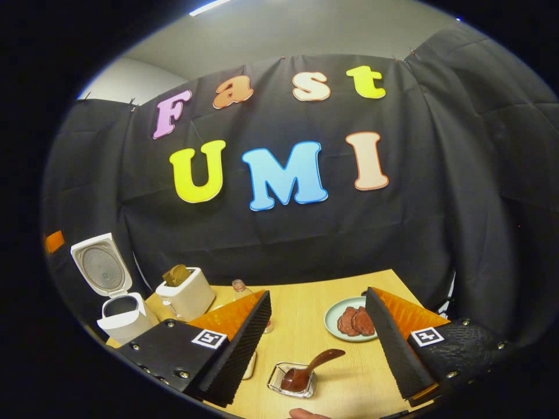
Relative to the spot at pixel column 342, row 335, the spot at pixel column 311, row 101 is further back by 15.3 in.
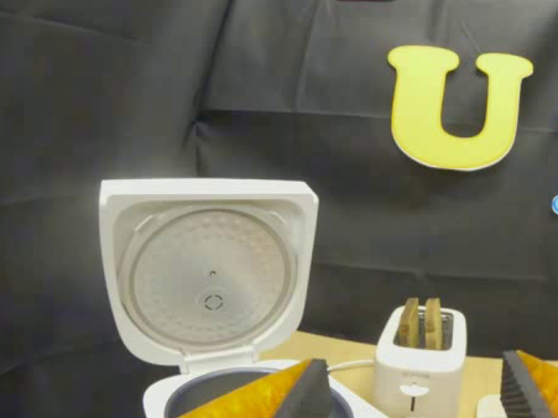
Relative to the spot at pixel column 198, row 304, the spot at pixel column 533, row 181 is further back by 11.2 in.
